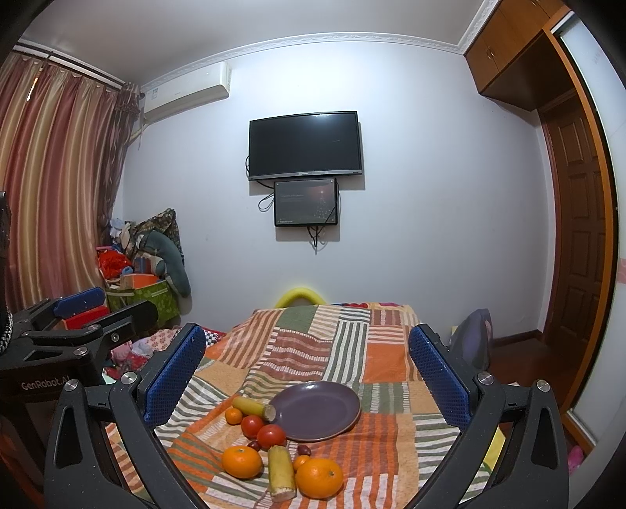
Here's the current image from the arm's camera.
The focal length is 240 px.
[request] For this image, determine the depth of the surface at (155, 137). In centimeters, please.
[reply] 161.8 centimeters
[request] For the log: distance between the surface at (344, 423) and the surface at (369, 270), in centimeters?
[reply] 120.4 centimeters
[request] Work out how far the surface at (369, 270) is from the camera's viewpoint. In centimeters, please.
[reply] 150.6 centimeters
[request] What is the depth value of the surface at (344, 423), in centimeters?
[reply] 37.4 centimeters
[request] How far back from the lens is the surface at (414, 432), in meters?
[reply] 0.321 meters
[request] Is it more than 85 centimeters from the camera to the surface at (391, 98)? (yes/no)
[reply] Yes
